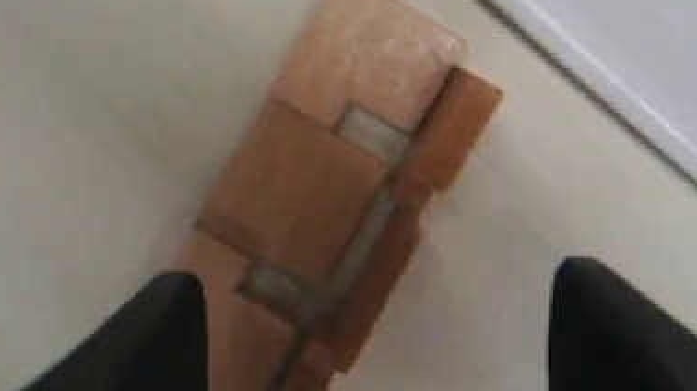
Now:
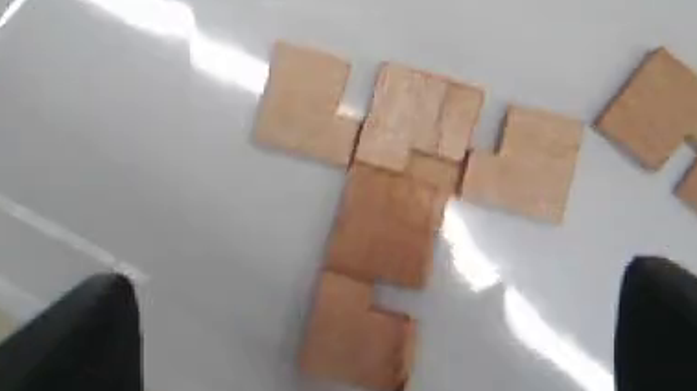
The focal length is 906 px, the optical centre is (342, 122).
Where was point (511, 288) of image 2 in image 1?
out of view
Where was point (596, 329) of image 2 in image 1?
out of view
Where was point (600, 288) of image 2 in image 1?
out of view
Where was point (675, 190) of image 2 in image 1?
out of view
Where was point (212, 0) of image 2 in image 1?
out of view
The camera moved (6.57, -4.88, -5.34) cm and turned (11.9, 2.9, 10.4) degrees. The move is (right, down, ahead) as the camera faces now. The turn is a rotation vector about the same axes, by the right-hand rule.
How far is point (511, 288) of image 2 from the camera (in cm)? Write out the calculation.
In image 1: out of view, so can't triangulate
Depth ~ 21.8 cm
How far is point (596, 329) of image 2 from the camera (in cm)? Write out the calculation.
In image 1: out of view, so can't triangulate
Depth ~ 21.8 cm
